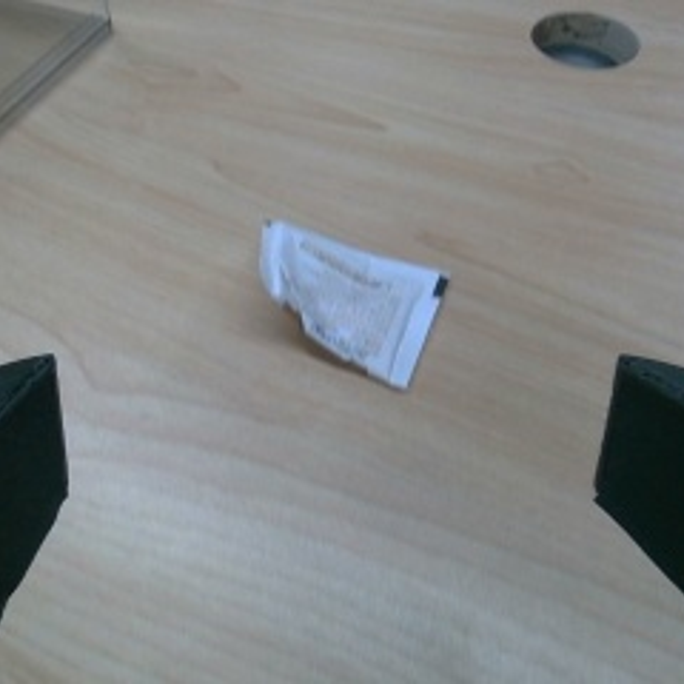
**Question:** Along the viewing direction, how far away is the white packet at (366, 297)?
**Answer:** ~21.0 cm

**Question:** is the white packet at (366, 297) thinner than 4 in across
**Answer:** yes

